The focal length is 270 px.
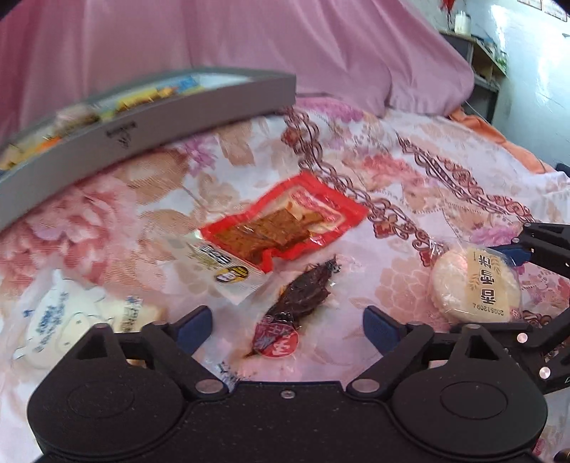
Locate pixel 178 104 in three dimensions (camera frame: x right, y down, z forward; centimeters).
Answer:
(-8.3, -10.8, 17.0)

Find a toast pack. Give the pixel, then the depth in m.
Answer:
(71,317), 0.115 m

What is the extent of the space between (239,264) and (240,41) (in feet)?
1.468

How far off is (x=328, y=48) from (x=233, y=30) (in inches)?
8.36

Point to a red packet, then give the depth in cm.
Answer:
[285,221], 21.0 cm

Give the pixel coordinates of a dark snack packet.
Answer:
(303, 296)

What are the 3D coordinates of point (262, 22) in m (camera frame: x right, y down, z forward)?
(-0.048, -0.433, 0.381)

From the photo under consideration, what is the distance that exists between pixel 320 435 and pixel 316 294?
0.396 ft

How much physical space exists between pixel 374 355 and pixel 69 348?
7.00 inches

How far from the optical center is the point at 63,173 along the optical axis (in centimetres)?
13.4

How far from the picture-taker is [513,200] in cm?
26.5

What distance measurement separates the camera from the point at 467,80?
0.437m

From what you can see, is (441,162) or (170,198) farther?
(441,162)

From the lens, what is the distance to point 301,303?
6.28 inches

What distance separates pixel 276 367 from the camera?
0.136m

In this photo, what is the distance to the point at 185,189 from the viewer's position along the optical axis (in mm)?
207

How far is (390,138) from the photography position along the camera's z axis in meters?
0.319

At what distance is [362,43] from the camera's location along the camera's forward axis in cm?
46.0

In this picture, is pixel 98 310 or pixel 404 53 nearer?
pixel 98 310

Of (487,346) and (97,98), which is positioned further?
(97,98)
